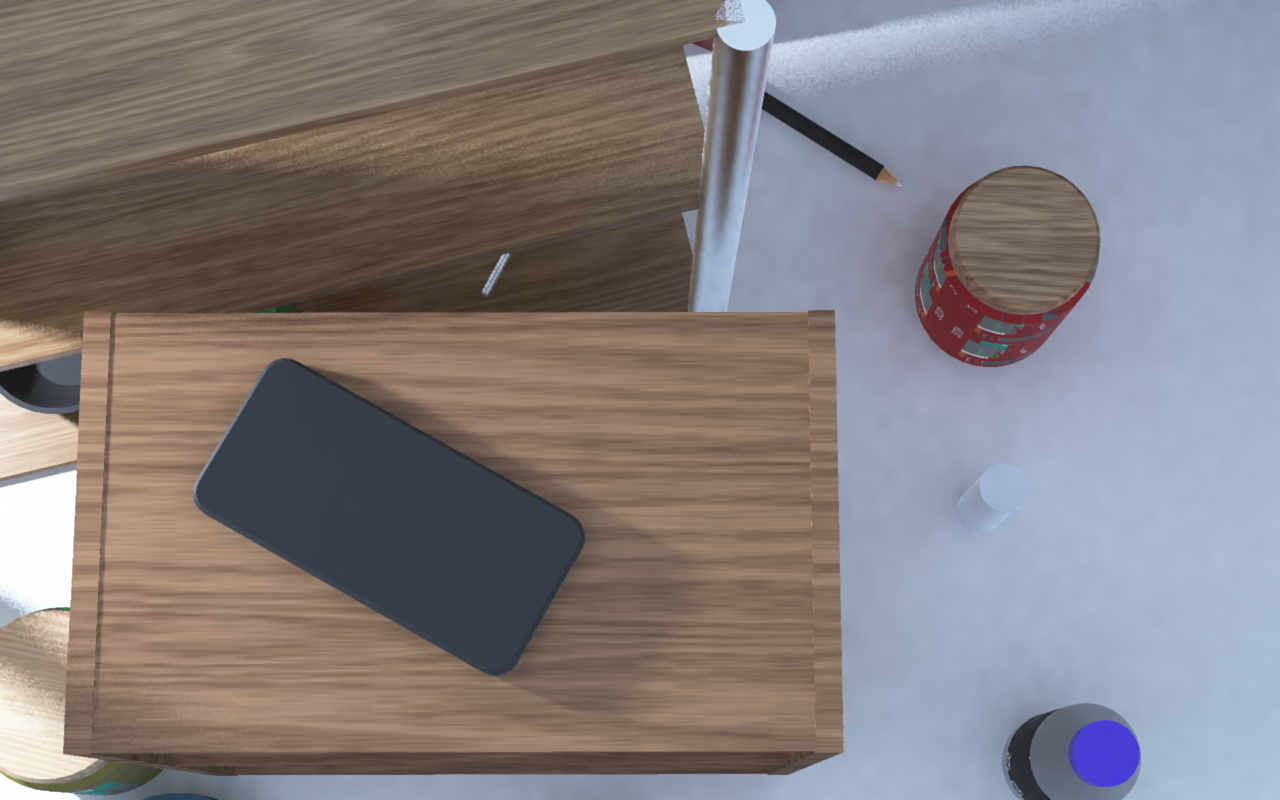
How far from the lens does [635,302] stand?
1.179 metres

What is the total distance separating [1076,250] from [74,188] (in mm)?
469

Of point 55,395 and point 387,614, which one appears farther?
point 55,395

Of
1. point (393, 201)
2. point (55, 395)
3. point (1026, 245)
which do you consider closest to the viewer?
point (393, 201)

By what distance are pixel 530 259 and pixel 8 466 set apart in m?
0.296

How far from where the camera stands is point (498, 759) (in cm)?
98.1

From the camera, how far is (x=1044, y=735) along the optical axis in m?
1.044

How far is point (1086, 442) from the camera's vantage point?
46.20 inches

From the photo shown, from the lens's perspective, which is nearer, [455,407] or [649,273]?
[455,407]

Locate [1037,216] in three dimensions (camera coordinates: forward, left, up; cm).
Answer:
(106.7, -19.2, 8.9)

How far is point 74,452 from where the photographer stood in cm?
116.3

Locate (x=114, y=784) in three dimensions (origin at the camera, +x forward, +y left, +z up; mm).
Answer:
(1078, 257, -188)

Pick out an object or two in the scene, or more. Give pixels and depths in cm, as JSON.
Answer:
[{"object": "jar", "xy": [1007, 265], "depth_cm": 106.2}, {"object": "bottle", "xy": [1072, 755], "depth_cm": 100.8}]

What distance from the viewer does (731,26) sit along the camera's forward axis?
759mm

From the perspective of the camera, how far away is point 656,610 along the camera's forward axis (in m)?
0.843

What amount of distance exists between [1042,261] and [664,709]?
34.5 centimetres

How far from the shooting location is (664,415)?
0.858 meters

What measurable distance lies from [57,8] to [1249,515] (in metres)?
0.690
